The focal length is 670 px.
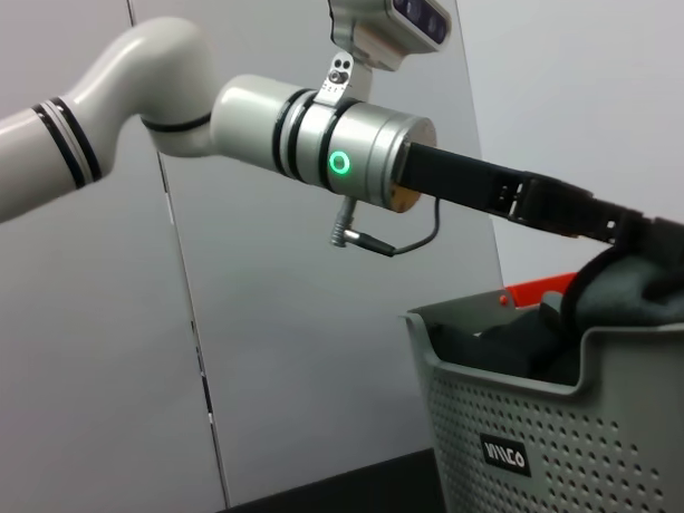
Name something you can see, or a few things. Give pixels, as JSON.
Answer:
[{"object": "towel", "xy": [648, 282]}]

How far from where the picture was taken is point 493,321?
641mm

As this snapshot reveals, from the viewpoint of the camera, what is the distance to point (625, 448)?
33.4 centimetres

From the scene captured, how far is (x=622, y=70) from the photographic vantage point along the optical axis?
68.2 centimetres

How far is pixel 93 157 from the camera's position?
0.43m

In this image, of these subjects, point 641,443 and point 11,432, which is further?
point 11,432

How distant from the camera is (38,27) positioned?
27.95 inches

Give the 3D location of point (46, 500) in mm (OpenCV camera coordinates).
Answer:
(-299, 247, 695)

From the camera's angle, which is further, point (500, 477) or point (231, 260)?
point (231, 260)

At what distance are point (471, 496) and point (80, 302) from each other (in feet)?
1.45

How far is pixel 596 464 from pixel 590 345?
0.211ft

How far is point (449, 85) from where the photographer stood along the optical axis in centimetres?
90.3

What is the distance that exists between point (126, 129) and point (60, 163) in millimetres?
331

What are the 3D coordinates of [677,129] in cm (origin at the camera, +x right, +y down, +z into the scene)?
(30.7, -11.6, 61.8)

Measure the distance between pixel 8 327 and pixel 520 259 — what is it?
1.975 ft

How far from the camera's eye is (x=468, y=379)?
0.47m

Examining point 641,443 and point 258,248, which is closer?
point 641,443

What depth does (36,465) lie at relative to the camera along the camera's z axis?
69.4 centimetres
